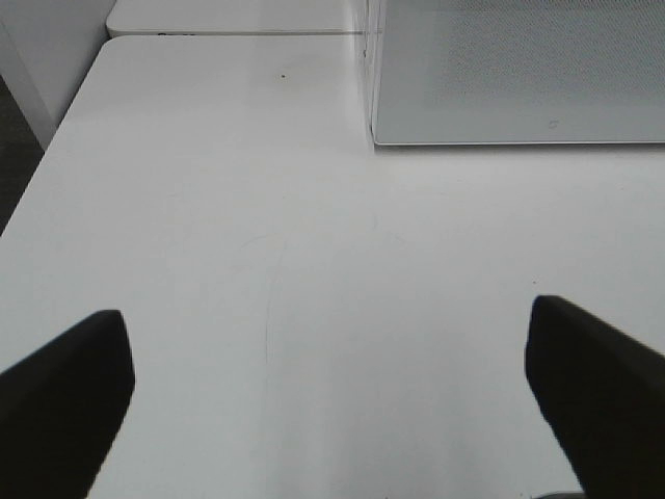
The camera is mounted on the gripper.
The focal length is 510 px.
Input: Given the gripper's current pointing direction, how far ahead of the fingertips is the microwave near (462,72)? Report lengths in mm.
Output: About 381 mm
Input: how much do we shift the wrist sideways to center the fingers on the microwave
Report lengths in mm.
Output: 125 mm right
